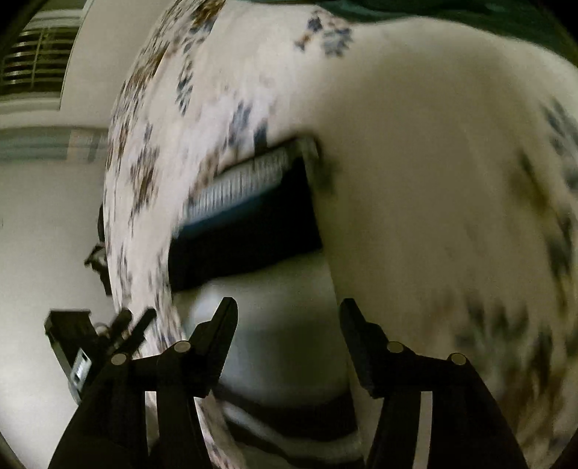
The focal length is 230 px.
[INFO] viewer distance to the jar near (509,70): Not in the image
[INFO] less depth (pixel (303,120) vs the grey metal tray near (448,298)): No grey metal tray in this image
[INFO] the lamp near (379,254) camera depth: Not in frame
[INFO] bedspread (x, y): (437,178)
